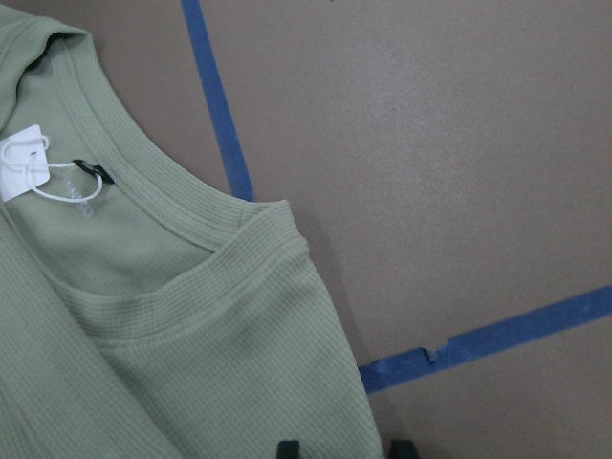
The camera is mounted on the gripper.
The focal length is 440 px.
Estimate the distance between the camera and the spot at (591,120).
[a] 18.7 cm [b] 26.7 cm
[a] 18.7 cm
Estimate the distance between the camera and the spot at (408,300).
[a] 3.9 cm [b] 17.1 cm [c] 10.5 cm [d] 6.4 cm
[b] 17.1 cm
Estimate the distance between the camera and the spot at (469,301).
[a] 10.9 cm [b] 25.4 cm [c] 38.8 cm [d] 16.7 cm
[d] 16.7 cm
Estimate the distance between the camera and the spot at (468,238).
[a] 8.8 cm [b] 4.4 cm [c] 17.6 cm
[c] 17.6 cm
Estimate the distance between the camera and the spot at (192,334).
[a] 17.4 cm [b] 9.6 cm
[a] 17.4 cm
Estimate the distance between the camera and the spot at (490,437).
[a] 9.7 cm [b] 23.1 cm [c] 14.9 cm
[c] 14.9 cm
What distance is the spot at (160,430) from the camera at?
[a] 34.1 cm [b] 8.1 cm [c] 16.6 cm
[c] 16.6 cm
